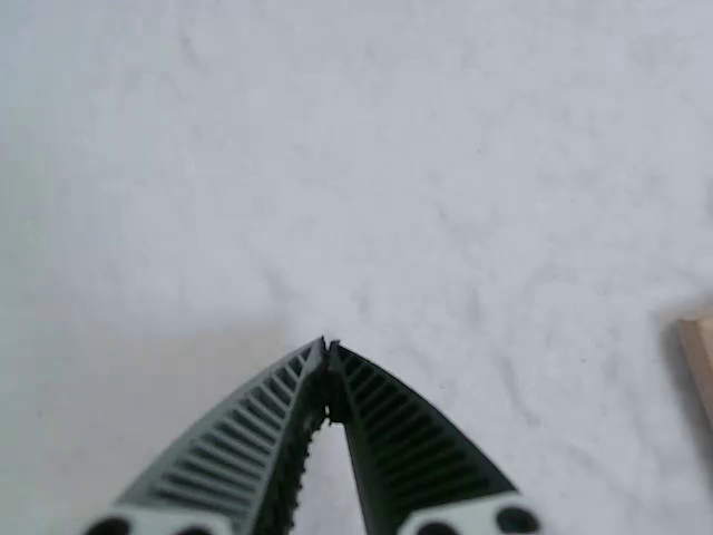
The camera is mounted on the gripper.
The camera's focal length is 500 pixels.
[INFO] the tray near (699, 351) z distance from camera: 13.3 centimetres
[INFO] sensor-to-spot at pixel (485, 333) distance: 13.5 centimetres
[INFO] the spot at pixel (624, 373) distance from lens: 13.5 centimetres
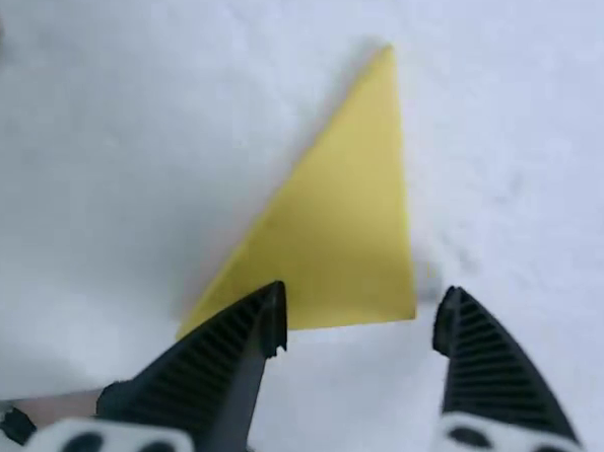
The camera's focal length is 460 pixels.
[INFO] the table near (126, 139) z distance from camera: 11.2 centimetres
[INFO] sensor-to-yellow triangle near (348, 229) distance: 11.8 centimetres
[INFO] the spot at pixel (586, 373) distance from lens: 13.2 centimetres
